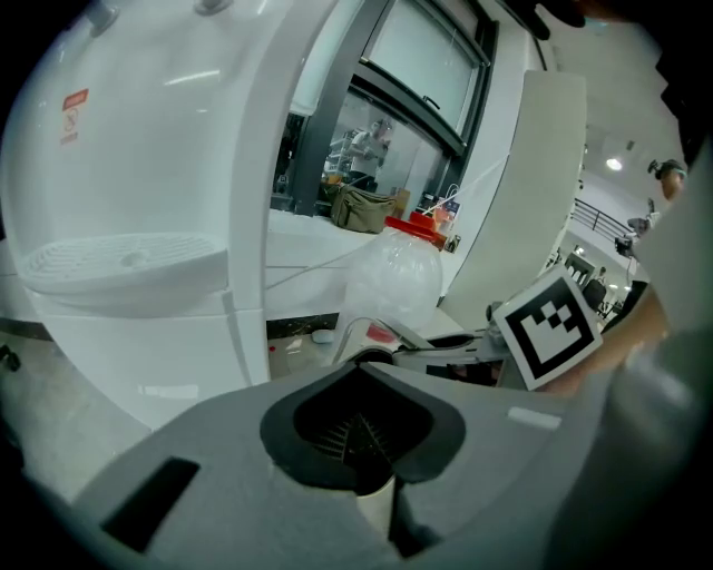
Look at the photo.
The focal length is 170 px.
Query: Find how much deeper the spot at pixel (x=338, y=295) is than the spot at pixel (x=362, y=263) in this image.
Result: Around 18.2 cm, I think.
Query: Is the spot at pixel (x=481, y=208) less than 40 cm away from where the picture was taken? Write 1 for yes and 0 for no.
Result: 0
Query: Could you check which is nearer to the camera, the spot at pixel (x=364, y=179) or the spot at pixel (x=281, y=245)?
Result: Pretty sure it's the spot at pixel (x=281, y=245).
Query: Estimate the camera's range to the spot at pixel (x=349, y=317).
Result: Depth: 47.8 cm.
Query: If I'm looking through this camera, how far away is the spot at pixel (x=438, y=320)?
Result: 101.2 cm.
